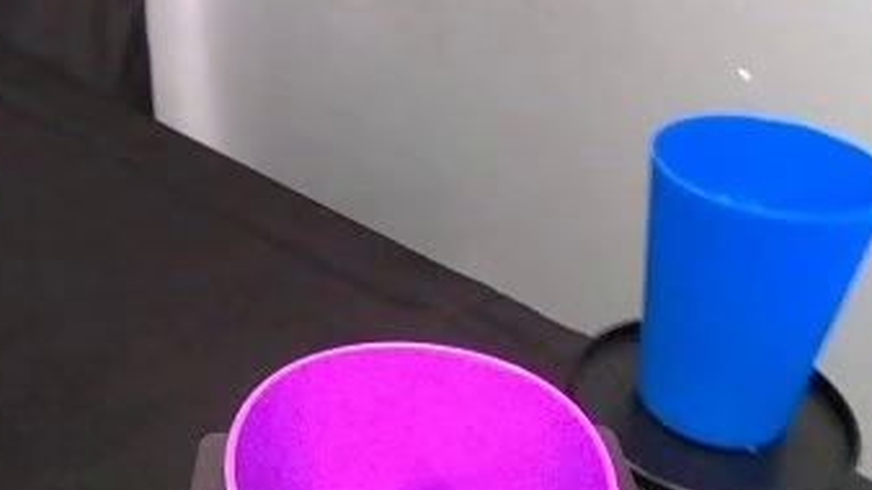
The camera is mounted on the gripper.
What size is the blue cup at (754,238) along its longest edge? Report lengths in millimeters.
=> about 96 mm
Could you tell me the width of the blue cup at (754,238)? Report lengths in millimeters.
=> about 51 mm
